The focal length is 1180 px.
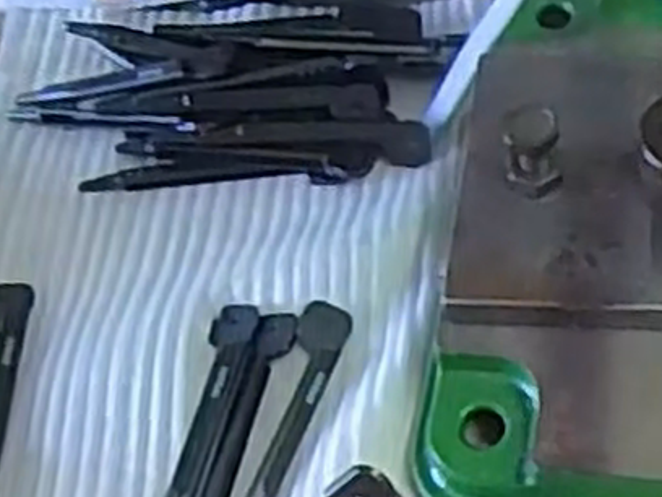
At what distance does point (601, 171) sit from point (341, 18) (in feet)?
0.540

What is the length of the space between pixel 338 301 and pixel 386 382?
0.121 feet

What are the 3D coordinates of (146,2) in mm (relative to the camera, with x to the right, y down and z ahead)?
(-71, -99, 510)

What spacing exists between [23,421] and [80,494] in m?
0.035

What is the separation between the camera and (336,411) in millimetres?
387

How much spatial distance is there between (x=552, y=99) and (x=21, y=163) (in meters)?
0.208

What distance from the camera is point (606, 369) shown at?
34.0 centimetres

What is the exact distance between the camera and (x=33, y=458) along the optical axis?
0.408 metres

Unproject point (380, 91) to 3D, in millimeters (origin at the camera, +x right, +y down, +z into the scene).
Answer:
(20, -58, 446)

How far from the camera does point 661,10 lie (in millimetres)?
411

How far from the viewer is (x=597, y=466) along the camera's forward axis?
0.322 meters

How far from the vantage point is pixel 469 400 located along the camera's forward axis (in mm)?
354

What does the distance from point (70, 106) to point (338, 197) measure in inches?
4.45

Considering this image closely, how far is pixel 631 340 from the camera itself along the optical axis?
13.48 inches

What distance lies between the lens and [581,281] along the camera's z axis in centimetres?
34.2

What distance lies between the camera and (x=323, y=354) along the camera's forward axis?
0.401 meters

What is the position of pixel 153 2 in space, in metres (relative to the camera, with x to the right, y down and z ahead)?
(-0.068, -0.099, 0.510)
